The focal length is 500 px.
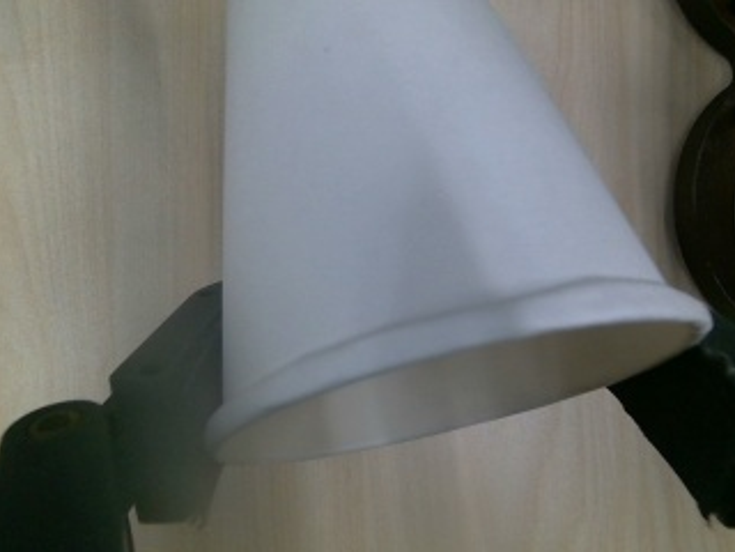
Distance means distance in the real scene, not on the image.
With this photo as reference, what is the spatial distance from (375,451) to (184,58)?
149mm

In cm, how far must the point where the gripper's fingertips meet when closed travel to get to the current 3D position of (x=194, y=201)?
9.8

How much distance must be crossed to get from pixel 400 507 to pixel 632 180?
14.4 centimetres

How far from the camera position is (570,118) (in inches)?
7.04

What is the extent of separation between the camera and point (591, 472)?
176 millimetres

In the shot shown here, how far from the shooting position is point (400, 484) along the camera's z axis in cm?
17.2

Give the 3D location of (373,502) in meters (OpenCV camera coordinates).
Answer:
(0.002, 0.078, 0.172)

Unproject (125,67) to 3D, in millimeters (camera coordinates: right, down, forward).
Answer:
(-81, -70, 170)

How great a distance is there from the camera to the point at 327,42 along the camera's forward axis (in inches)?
2.54

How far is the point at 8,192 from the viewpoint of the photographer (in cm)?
16.7

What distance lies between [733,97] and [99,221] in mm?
224

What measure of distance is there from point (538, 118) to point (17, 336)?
175mm

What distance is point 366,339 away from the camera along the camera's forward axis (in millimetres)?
47

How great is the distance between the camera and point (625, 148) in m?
0.179

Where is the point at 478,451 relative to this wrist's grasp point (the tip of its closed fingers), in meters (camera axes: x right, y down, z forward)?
(0.026, 0.055, 0.062)

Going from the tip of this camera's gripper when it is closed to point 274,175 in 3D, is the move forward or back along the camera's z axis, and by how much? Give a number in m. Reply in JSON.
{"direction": "back", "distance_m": 0.051}

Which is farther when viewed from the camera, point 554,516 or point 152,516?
point 554,516

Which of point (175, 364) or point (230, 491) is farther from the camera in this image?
point (230, 491)

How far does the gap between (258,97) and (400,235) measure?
0.031 metres

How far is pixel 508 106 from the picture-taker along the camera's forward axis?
0.201 ft

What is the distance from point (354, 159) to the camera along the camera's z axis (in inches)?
2.20

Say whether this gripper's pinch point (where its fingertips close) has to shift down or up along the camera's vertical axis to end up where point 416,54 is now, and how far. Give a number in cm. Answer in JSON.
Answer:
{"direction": "up", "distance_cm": 3.4}

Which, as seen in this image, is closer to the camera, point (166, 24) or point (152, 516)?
point (152, 516)

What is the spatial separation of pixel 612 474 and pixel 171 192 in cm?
18.4

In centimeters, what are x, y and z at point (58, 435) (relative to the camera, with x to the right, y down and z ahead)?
(-3.5, 1.8, 5.7)
